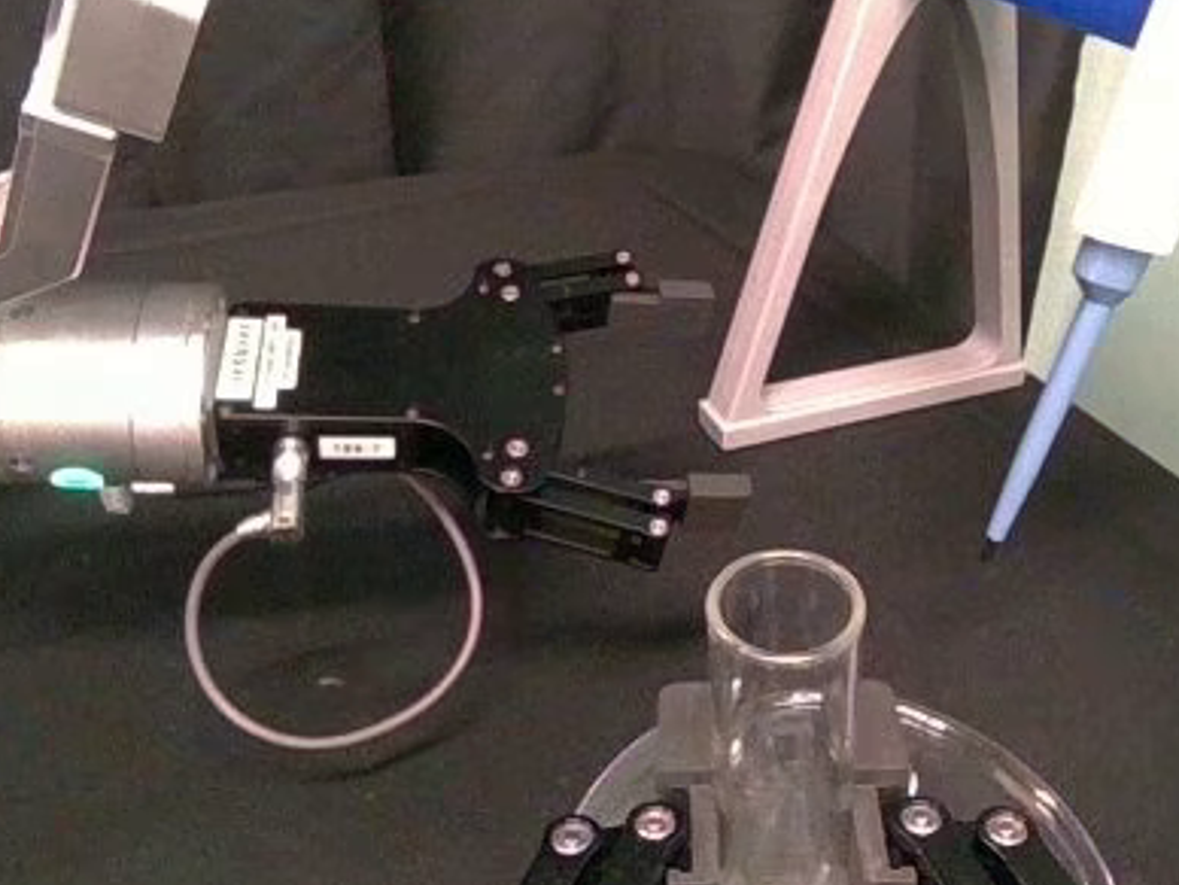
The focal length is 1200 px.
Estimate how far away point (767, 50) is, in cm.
81.6
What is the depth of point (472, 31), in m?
0.750
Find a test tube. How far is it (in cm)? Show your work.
Pixel: (785, 606)
Opposite edges: (718, 757), (849, 757)
Apparent size = 849 - 718 = 131 px
Actual size ≈ 1.5 cm
Depth = focal length · actual size / apparent size = 1200 · 1.5 / 131 = 13.7 cm
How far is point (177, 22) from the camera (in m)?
0.227
